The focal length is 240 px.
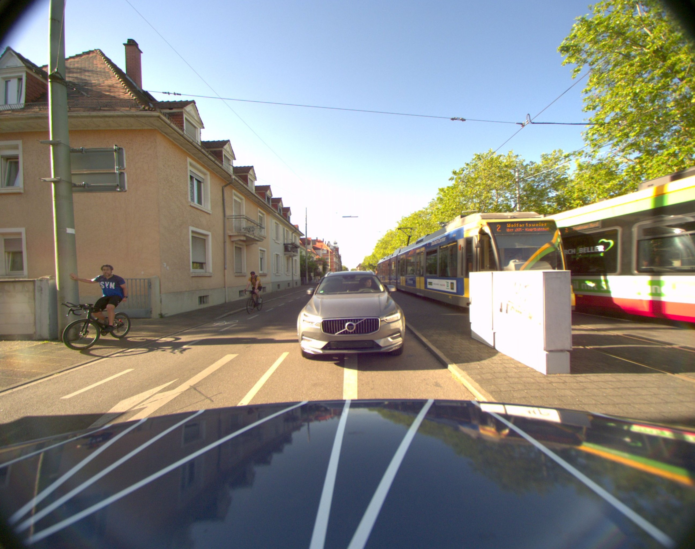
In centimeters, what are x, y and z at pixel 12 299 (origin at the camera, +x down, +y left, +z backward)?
(53, 799, -579)

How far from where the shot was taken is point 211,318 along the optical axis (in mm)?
10026

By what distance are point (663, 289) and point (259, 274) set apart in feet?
65.0

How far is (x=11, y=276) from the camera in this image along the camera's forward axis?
9.52 m

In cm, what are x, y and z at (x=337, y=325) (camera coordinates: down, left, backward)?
(75, 18, -381)

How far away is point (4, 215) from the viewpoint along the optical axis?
9197 mm

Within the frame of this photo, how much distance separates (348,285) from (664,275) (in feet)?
22.7

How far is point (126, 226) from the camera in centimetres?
919

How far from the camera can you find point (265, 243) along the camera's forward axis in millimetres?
20766

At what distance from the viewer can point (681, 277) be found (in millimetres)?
5185

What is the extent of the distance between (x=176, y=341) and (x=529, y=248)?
34.5ft

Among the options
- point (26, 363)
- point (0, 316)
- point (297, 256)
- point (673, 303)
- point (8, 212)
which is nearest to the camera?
point (26, 363)

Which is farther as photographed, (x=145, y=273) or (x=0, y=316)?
(x=145, y=273)

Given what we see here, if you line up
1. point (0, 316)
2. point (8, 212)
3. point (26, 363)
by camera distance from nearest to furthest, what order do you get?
1. point (26, 363)
2. point (0, 316)
3. point (8, 212)

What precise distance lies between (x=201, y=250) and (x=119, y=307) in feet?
21.3

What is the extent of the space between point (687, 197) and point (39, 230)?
62.6ft

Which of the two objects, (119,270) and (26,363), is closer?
(26,363)

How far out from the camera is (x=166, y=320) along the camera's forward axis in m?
9.34

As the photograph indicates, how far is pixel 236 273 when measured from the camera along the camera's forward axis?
1581 cm

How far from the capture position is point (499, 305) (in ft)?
13.7

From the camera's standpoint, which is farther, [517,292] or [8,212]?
[8,212]

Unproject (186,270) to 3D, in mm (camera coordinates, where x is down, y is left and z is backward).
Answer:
(-307, 7192, -10809)

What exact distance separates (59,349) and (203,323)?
13.6 feet
